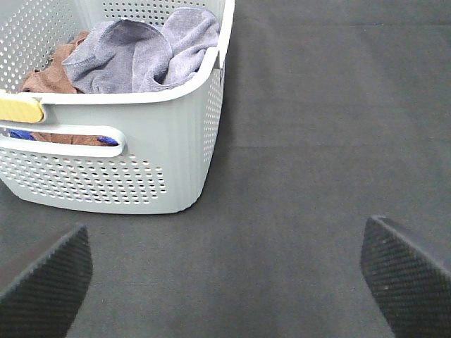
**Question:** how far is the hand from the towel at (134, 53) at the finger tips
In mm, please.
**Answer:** approx. 420 mm

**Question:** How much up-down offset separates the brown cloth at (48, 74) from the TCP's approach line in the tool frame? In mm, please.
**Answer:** up 7 mm

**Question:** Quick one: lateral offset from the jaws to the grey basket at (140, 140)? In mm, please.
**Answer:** left 67 mm

